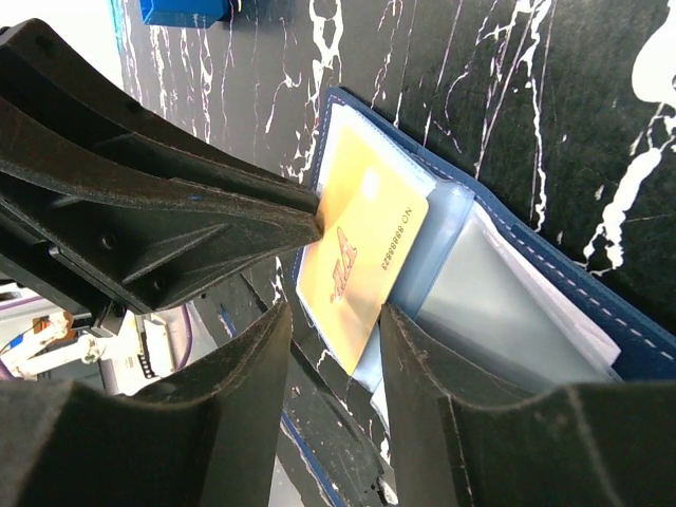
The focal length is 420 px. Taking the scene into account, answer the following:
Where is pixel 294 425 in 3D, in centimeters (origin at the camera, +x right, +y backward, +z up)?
(-3.2, -30.0, -12.1)

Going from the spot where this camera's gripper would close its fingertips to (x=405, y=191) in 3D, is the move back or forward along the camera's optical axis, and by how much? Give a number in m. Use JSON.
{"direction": "back", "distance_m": 0.020}

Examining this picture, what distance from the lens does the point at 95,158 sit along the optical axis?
0.136 metres

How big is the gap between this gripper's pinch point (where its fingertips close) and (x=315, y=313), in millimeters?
44

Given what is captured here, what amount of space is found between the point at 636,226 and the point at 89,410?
101 mm

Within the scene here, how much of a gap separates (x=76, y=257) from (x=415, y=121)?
12.6 cm

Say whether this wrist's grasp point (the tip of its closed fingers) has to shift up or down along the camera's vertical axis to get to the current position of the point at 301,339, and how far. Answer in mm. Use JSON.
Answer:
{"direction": "down", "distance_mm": 29}

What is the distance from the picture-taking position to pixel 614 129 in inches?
3.41

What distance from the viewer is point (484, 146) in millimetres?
114

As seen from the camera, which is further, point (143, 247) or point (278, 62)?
point (278, 62)

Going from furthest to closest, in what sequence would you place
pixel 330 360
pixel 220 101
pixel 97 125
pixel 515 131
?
pixel 220 101
pixel 330 360
pixel 97 125
pixel 515 131

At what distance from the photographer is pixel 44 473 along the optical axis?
0.030 meters

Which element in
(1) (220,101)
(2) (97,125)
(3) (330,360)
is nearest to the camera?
(2) (97,125)

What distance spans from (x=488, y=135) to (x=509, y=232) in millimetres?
27

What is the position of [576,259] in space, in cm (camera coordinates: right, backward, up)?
(5.7, -9.9, 0.0)

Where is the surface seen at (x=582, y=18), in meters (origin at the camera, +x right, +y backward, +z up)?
(0.052, -0.087, 0.051)

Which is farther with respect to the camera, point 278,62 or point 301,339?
point 301,339

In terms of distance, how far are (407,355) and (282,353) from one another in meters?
0.043

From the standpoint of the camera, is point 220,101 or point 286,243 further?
point 220,101

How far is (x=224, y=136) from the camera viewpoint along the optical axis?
287 mm

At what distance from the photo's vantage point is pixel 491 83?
0.108 meters

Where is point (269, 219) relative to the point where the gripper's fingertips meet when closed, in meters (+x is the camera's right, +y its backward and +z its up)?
(-0.025, -0.009, 0.034)

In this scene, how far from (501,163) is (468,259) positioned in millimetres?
29

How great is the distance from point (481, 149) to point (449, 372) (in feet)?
0.210

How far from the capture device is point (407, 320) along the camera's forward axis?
0.124 meters

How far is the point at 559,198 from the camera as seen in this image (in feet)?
0.327

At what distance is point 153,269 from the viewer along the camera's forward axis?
6.90 inches
